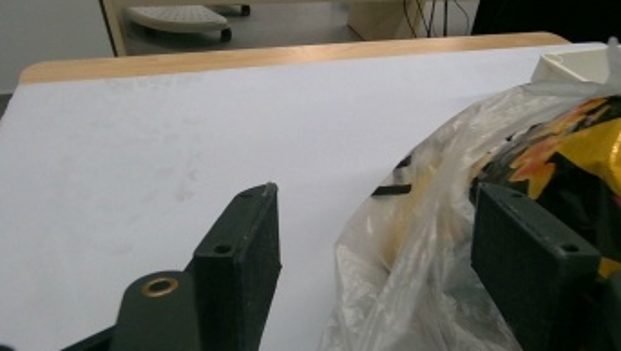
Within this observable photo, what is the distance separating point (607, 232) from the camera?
0.272 ft

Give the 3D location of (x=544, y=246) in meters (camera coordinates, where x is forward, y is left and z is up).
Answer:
(0.068, -0.042, -0.013)

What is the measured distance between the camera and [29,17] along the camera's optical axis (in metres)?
1.15

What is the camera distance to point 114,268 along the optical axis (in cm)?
23.3

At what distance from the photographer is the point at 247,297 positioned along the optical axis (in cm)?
7.4

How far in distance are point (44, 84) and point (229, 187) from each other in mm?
219

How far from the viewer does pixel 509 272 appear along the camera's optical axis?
0.260 ft

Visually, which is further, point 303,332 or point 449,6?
point 449,6

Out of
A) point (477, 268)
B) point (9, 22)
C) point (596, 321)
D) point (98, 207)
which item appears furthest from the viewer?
point (9, 22)

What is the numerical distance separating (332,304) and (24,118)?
29.2 centimetres

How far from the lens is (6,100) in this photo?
1.24m

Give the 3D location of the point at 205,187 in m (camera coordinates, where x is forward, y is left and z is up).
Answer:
(0.289, 0.075, -0.009)

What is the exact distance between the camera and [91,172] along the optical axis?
0.29m

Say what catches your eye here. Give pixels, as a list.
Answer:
- bag [406,319]

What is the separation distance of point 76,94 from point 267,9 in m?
1.99

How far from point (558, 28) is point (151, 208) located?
1480 millimetres

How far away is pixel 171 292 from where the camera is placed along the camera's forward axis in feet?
0.21

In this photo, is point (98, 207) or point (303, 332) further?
point (98, 207)
